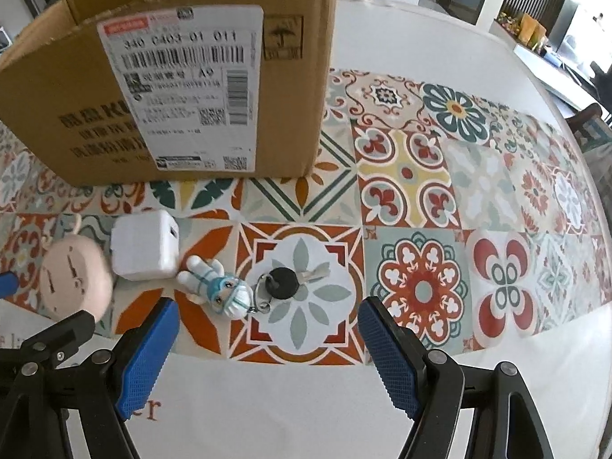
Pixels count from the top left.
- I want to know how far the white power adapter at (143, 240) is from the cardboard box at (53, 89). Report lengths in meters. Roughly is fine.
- ~0.12 m
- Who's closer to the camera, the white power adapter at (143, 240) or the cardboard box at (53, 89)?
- the cardboard box
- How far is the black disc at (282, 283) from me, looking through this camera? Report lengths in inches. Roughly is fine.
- ~7 in
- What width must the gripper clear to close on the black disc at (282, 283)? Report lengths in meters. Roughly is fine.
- ~0.02 m
